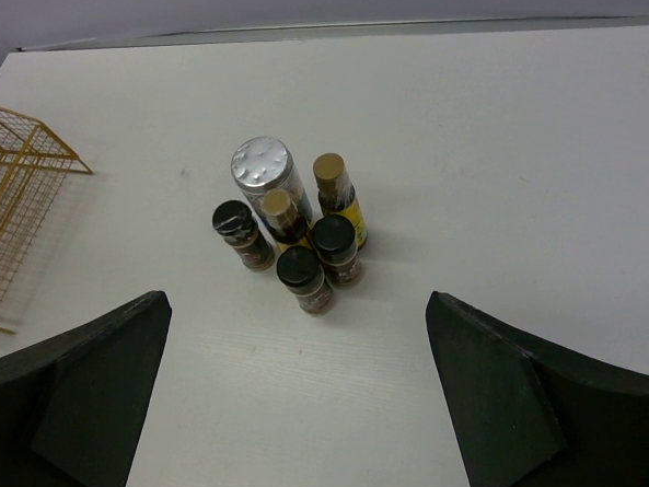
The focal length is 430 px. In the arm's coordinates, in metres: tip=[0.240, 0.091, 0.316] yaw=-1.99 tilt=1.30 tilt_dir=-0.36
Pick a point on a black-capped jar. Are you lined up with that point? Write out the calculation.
Black-capped jar: pixel (334, 236)
Going straight down, the gripper lands at: (367, 391)
Gap right in the picture ≈ -0.014 m
Gap up in the picture ≈ 0.127 m
Picture right, in the arm's axes = (cos(yaw), sin(yaw)) = (cos(-1.99), sin(-1.99)) = (-0.407, -0.913)
Picture up, in the arm's axes = (-sin(yaw), cos(yaw)) = (0.913, -0.407)
Move = gap right × picture right + gap up × picture up = -0.014 × (-0.407, -0.913) + 0.127 × (0.913, -0.407) = (0.122, -0.039) m
New position = tip + move = (0.240, 0.091) + (0.122, -0.039) = (0.362, 0.052) m
Distance to move = √(0.122² + (-0.039)²) = 0.128 m
Lined up (within 0.02 m)? 0.128 ≥ 0.02, so no
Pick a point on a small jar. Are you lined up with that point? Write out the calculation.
Small jar: pixel (300, 271)
Going straight down, the gripper lands at: (367, 391)
Gap right in the picture ≈ -0.046 m
Gap up in the picture ≈ 0.096 m
Picture right, in the arm's axes = (cos(yaw), sin(yaw)) = (cos(-1.99), sin(-1.99)) = (-0.407, -0.913)
Picture up, in the arm's axes = (-sin(yaw), cos(yaw)) = (0.913, -0.407)
Move = gap right × picture right + gap up × picture up = -0.046 × (-0.407, -0.913) + 0.096 × (0.913, -0.407) = (0.106, 0.003) m
New position = tip + move = (0.240, 0.091) + (0.106, 0.003) = (0.346, 0.094) m
Distance to move = √(0.106² + 0.003²) = 0.106 m
Lined up (within 0.02 m)? 0.106 ≥ 0.02, so no
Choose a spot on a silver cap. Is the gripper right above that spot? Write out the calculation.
Silver cap: pixel (261, 162)
Going straight down, the gripper lands at: (367, 391)
Gap right in the picture ≈ -0.073 m
Gap up in the picture ≈ 0.189 m
Picture right, in the arm's axes = (cos(yaw), sin(yaw)) = (cos(-1.99), sin(-1.99)) = (-0.407, -0.913)
Picture up, in the arm's axes = (-sin(yaw), cos(yaw)) = (0.913, -0.407)
Move = gap right × picture right + gap up × picture up = -0.073 × (-0.407, -0.913) + 0.189 × (0.913, -0.407) = (0.202, -0.010) m
New position = tip + move = (0.240, 0.091) + (0.202, -0.010) = (0.442, 0.081) m
Distance to move = √(0.202² + (-0.010)²) = 0.202 m
Lined up (within 0.02 m)? 0.202 ≥ 0.02, so no
